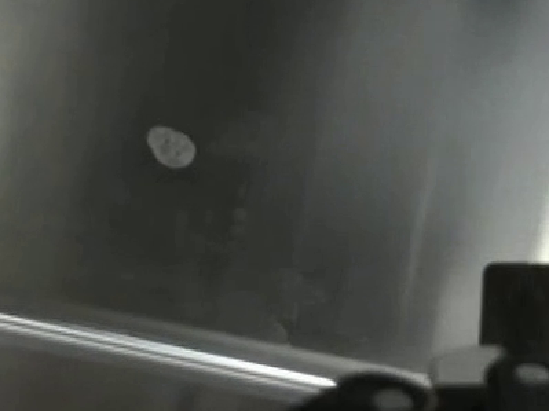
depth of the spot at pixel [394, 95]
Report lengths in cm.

Roughly 22.3 centimeters from the viewpoint.

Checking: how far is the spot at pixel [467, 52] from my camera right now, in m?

It's 0.213 meters away.

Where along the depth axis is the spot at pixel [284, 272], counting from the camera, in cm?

I'd estimate 26.6 centimeters.

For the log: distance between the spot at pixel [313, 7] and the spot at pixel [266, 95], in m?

About 0.026 meters, straight-line.

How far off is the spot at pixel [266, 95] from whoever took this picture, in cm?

The depth is 22.8 centimeters.

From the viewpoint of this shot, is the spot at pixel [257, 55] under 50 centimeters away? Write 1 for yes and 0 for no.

1

